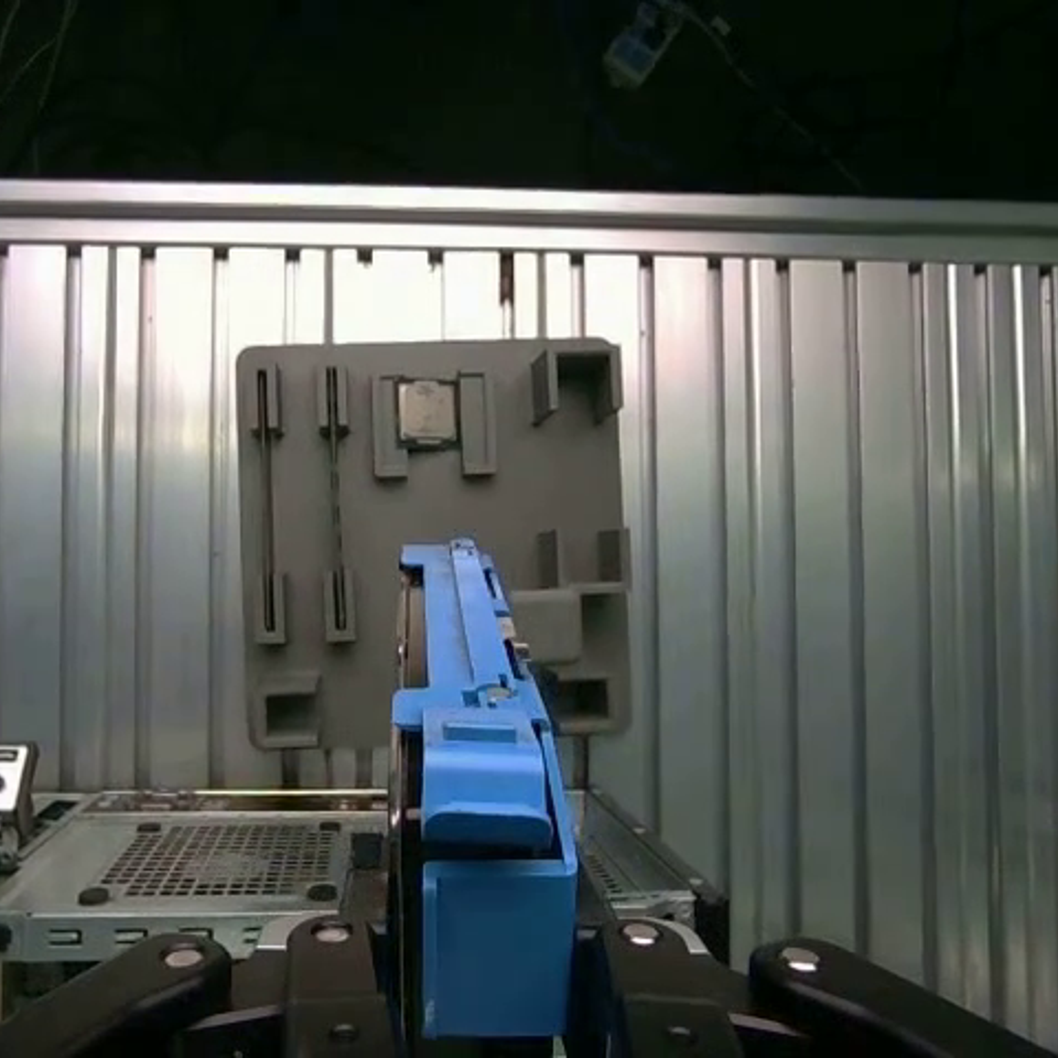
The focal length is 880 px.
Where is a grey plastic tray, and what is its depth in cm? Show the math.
Pixel: (380, 450)
Endpoints: (244, 550), (627, 536)
Size in the image = sqrt((627 - 244)^2 + (550 - 536)^2) = 383 px
Physical size ≈ 19.9 cm
Distance from the camera = focal length * physical size / size in the image = 880 * 19.9 / 383 = 45.7 cm
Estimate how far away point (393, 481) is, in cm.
46.9
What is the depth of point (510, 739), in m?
0.119
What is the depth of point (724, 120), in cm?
132.2
